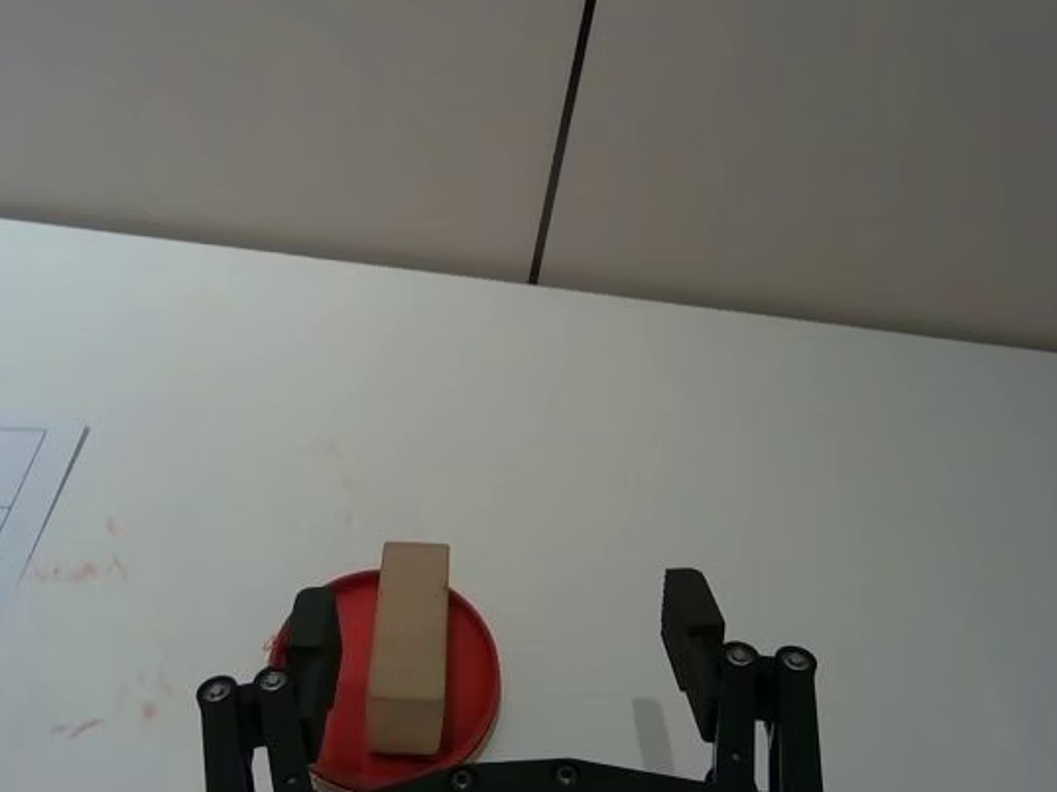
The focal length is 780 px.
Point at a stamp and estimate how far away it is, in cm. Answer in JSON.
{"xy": [410, 645], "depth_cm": 19.5}
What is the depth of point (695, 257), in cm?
35.7
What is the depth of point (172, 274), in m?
0.343
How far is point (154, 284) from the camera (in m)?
0.336
